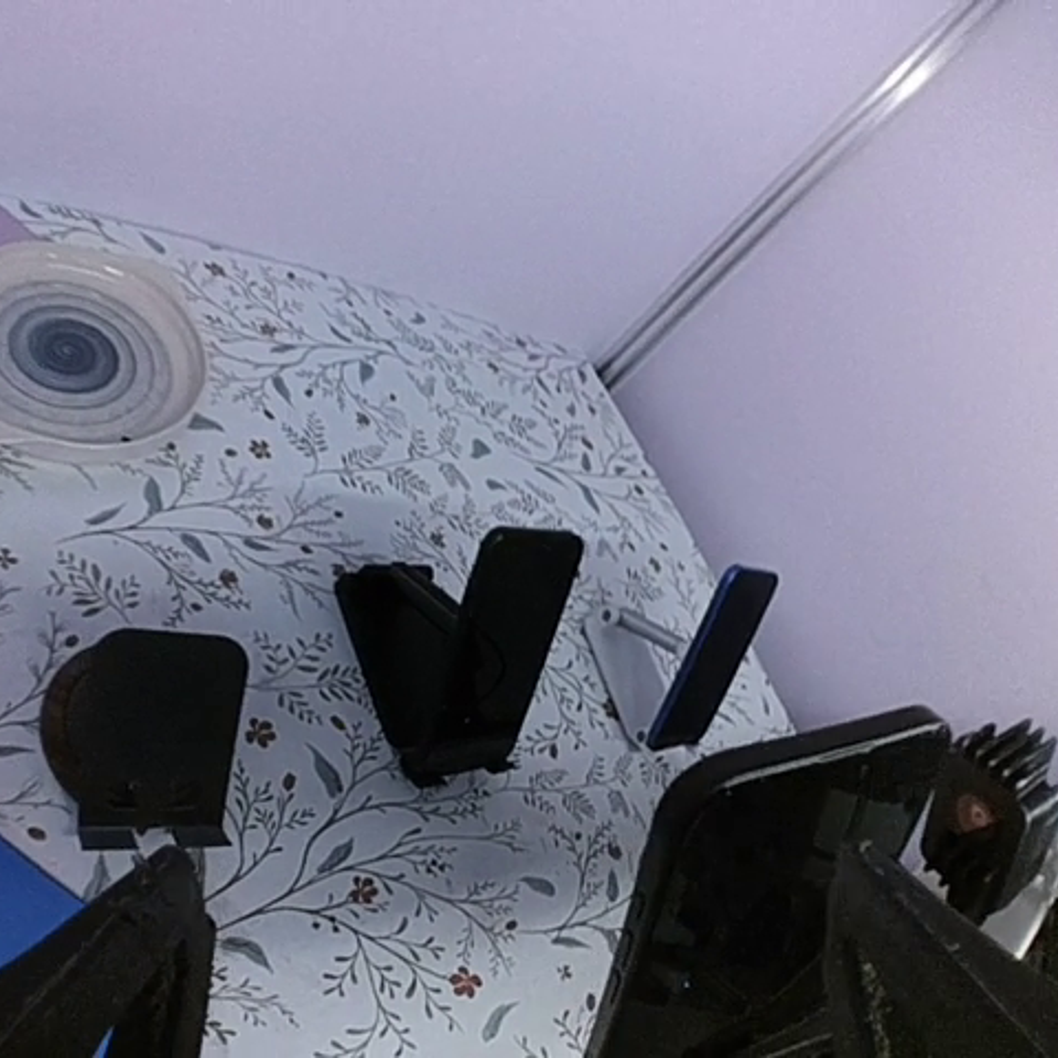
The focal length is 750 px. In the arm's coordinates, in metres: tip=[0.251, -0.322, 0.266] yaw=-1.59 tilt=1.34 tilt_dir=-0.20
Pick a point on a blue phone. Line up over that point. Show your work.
Blue phone: pixel (746, 594)
Going straight down, the gripper lands at: (119, 1014)
Error right in the picture ≈ 0.297 m
Error up in the picture ≈ 0.306 m
Picture right, in the arm's axes = (cos(yaw), sin(yaw)) = (cos(-1.59), sin(-1.59)) = (-0.019, -1.000)
Picture up, in the arm's axes = (-sin(yaw), cos(yaw)) = (1.000, -0.019)
Move = error right × picture right + error up × picture up = 0.297 × (-0.019, -1.000) + 0.306 × (1.000, -0.019) = (0.300, -0.303) m
Target = tip + move = (0.251, -0.322) + (0.300, -0.303) = (0.551, -0.625) m
Length of the move = √(0.300² + (-0.303)²) = 0.426 m
Lined up already (within 0.02 m)? 0.426 ≥ 0.02, so no
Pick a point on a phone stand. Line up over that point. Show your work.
Phone stand: pixel (450, 671)
Going straight down, the gripper lands at: (119, 1014)
Error right in the picture ≈ 0.102 m
Error up in the picture ≈ 0.190 m
Picture right, in the arm's axes = (cos(yaw), sin(yaw)) = (cos(-1.59), sin(-1.59)) = (-0.019, -1.000)
Picture up, in the arm's axes = (-sin(yaw), cos(yaw)) = (1.000, -0.019)
Move = error right × picture right + error up × picture up = 0.102 × (-0.019, -1.000) + 0.190 × (1.000, -0.019) = (0.188, -0.106) m
Target = tip + move = (0.251, -0.322) + (0.188, -0.106) = (0.439, -0.428) m
Length of the move = √(0.188² + (-0.106)²) = 0.216 m
Lined up already (within 0.02 m)? 0.216 ≥ 0.02, so no
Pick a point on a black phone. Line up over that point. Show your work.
Black phone: pixel (721, 942)
Going straight down, the gripper lands at: (119, 1014)
Error right in the picture ≈ 0.068 m
Error up in the picture ≈ 0.007 m
Picture right, in the arm's axes = (cos(yaw), sin(yaw)) = (cos(-1.59), sin(-1.59)) = (-0.019, -1.000)
Picture up, in the arm's axes = (-sin(yaw), cos(yaw)) = (1.000, -0.019)
Move = error right × picture right + error up × picture up = 0.068 × (-0.019, -1.000) + 0.007 × (1.000, -0.019) = (0.006, -0.068) m
Target = tip + move = (0.251, -0.322) + (0.006, -0.068) = (0.257, -0.390) m
Length of the move = √(0.006² + (-0.068)²) = 0.068 m
Lined up already (within 0.02 m)? 0.068 ≥ 0.02, so no
